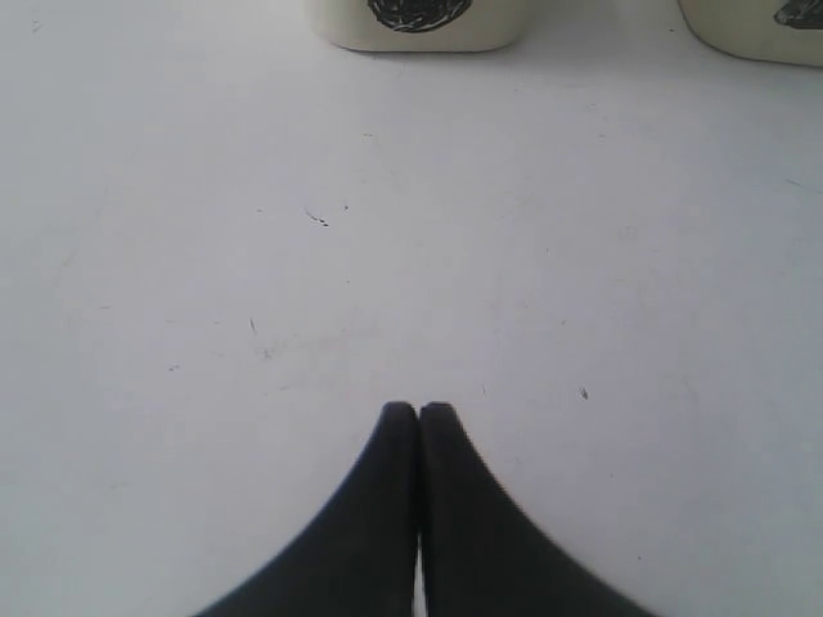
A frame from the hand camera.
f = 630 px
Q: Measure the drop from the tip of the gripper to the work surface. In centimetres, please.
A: 10.2
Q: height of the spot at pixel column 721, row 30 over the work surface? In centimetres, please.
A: 2.0
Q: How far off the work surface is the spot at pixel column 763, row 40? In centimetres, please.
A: 2.3
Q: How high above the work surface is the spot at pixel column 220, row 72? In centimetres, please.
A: 0.0
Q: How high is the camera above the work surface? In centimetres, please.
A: 21.1
